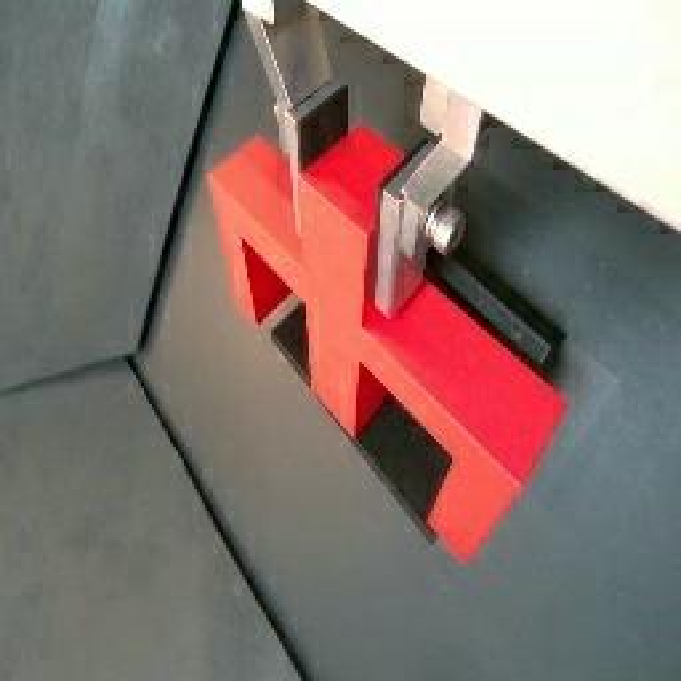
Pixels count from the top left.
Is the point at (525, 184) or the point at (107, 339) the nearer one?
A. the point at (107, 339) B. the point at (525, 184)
B
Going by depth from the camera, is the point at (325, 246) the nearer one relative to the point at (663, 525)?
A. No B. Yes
B
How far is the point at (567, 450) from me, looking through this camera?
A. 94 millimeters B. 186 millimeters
B
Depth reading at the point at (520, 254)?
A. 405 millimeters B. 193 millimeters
B
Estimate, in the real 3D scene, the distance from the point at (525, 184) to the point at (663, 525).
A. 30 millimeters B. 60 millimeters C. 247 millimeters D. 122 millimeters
D
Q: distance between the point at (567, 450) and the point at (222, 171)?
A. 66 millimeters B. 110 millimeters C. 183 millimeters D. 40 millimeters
C
